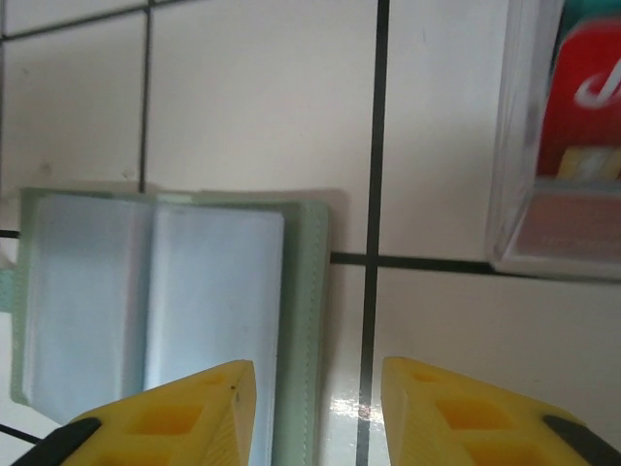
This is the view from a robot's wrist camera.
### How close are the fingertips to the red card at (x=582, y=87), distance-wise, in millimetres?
81 mm

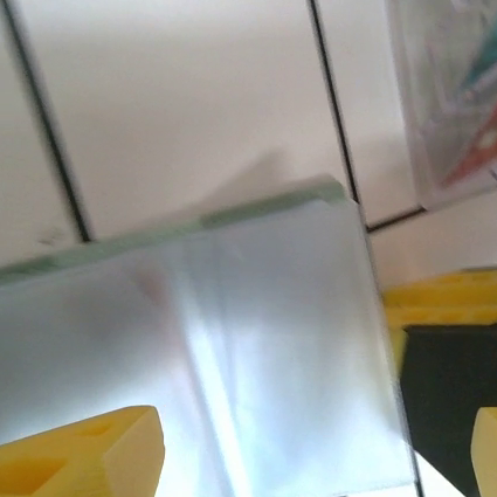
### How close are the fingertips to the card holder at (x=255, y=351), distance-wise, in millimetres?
63 mm

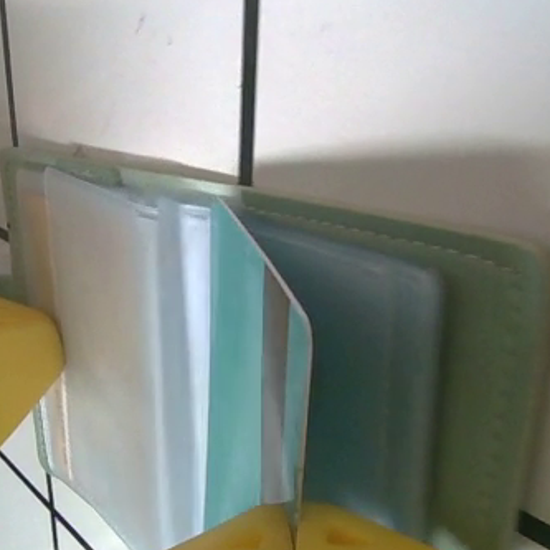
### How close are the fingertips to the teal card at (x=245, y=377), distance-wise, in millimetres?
35 mm

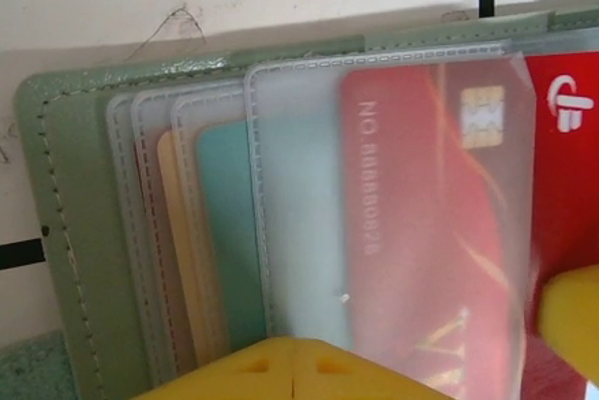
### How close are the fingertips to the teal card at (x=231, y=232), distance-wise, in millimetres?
27 mm

